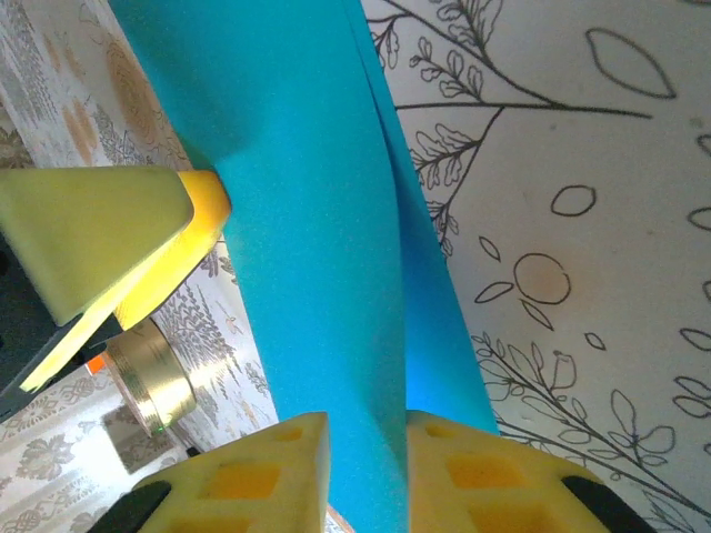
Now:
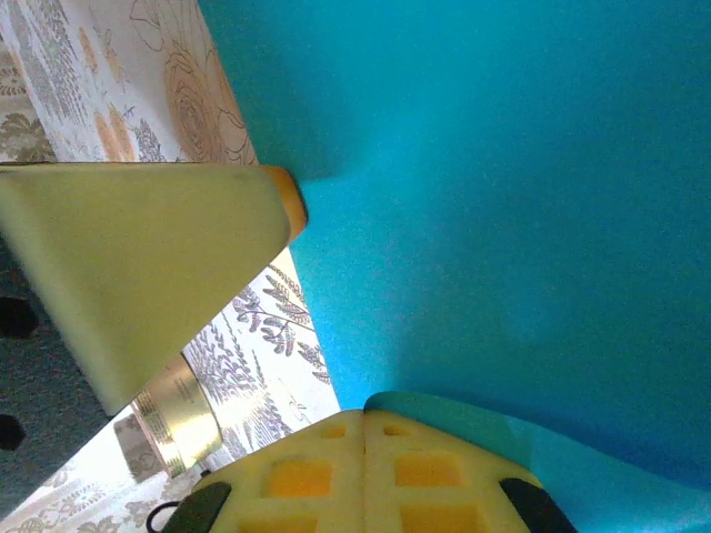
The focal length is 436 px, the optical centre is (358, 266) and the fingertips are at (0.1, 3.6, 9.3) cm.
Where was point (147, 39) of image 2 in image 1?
[92, 36]
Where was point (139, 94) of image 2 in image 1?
[93, 83]
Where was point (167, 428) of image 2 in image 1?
[143, 386]
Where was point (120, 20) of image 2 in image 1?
[72, 23]
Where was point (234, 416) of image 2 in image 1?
[205, 375]
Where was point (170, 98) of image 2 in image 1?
[113, 80]
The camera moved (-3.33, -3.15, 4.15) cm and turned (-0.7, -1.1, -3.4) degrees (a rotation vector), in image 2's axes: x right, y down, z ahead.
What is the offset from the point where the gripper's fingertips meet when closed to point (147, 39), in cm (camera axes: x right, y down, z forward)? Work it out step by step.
In image 1: (92, 36)
Lens distortion: small
Corrected for the turn = (92, 36) rotated by (0.7, 1.1, 3.4) degrees = (116, 17)
Shift in x = 116 - 147 = -31 px
Pixels from centre = 116 - 358 = -242 px
Depth = (focal length * move right - pixels from centre * move ahead) / shift = (436 * (-3.33) - (-242) * 4.15) / (-31) = (-1451.88 - (-1004.3)) / (-31) = -447.58 / (-31) = 14.4 cm
Right of the camera ≈ -7.2 cm
Down from the camera ≈ -7.6 cm
Offset = (right, down, depth) - fingertips = (-7.2, -7.6, 14.4) - (0.1, 3.6, 9.3) = (-7.3, -11.2, 5.1) cm
Would the fingertips close on that exact spot? no
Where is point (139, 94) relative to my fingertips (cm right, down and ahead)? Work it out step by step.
In image 1: (93, 83)
Lens distortion: small, but the shift is too small to rely on once the turn is undone
Depth by eye ≈ 16.3 cm
Right of the camera = (x - centre x) * depth / focal length = (139 - 358) * 16.3 / 436 = -8.2 cm
Down from the camera = (y - centre y) * depth / focal length = (94 - 266) * 16.3 / 436 = -6.4 cm
Offset = (right, down, depth) - fingertips = (-8.2, -6.4, 16.3) - (0.1, 3.6, 9.3) = (-8.3, -10.0, 7.0) cm
Would the fingertips close on that exact spot? no
